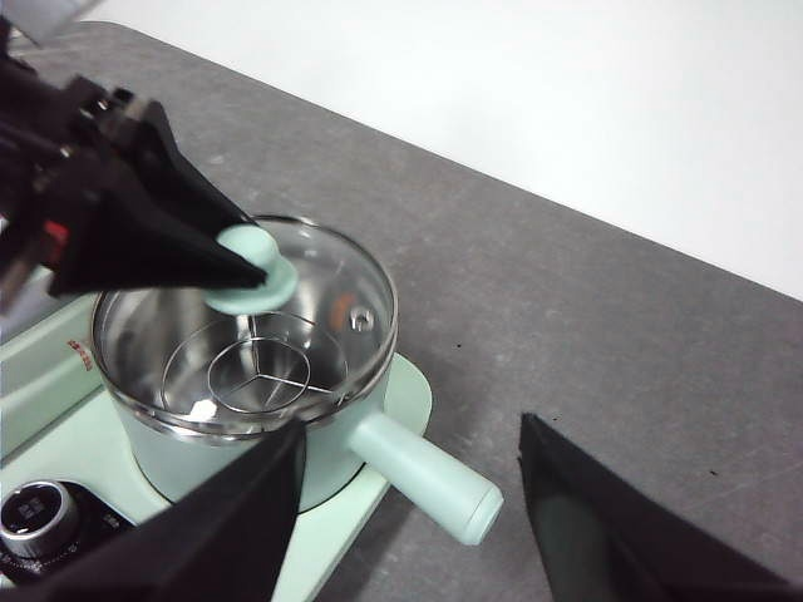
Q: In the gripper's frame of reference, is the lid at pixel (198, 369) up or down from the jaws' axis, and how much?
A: down by 87 mm
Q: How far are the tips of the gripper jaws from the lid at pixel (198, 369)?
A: roughly 245 mm
